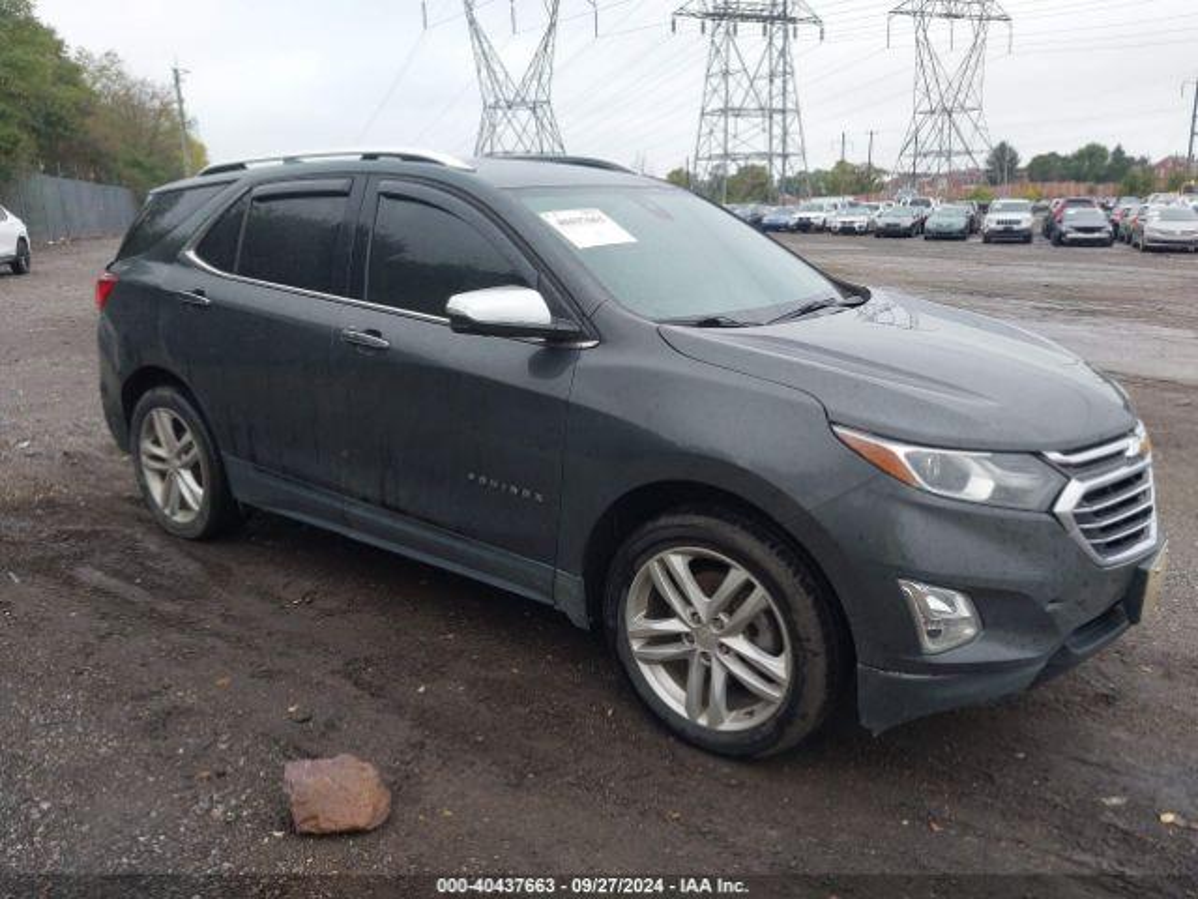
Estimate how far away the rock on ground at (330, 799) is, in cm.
302.7
